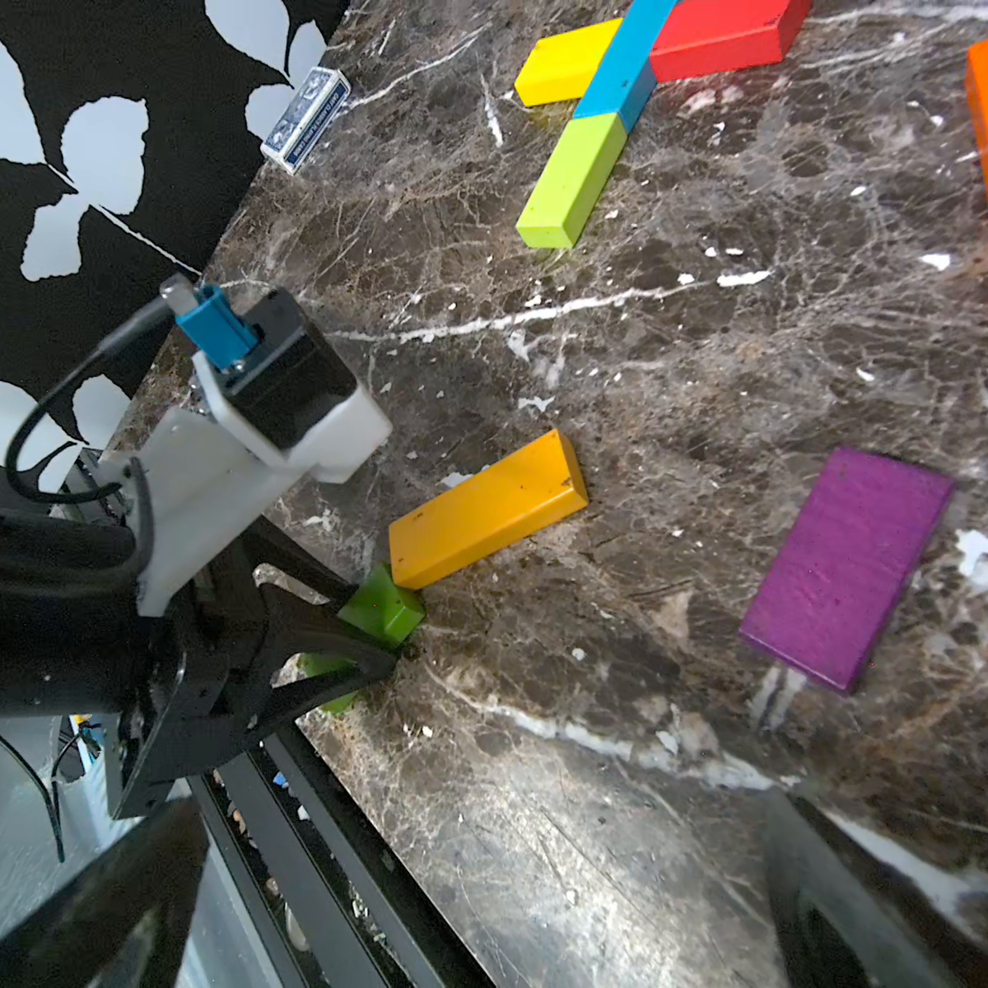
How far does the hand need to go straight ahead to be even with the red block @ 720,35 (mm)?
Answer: 241 mm.
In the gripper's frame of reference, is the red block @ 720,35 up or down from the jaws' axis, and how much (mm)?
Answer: Up: 152 mm.
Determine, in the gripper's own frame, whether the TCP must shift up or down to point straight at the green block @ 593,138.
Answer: Up.
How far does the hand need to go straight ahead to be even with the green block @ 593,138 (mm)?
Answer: 253 mm.
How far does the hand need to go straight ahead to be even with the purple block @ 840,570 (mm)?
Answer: 64 mm.
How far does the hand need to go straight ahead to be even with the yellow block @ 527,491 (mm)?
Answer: 135 mm.
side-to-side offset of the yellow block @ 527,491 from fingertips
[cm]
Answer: Right: 2.0 cm.
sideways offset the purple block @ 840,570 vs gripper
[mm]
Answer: Right: 98 mm.
